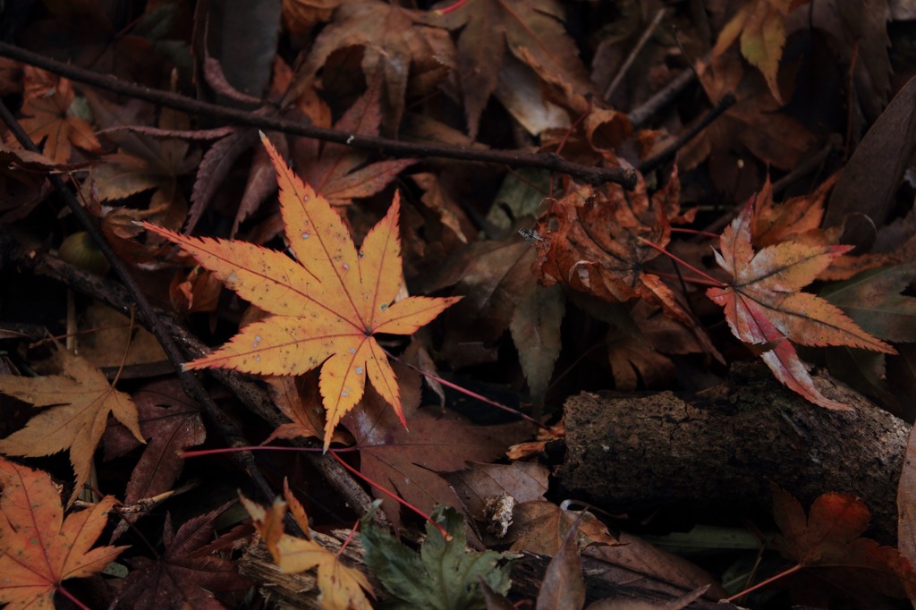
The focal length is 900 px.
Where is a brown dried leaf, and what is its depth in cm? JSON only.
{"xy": [415, 453], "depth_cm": 22.7}
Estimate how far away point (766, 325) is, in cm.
22.8
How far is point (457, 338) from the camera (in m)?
0.26
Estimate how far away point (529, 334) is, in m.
0.24
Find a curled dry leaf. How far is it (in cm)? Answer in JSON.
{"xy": [609, 242], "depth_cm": 24.3}
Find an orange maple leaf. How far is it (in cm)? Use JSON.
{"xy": [316, 298], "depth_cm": 21.7}
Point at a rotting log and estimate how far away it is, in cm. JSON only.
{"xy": [733, 448], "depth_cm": 22.7}
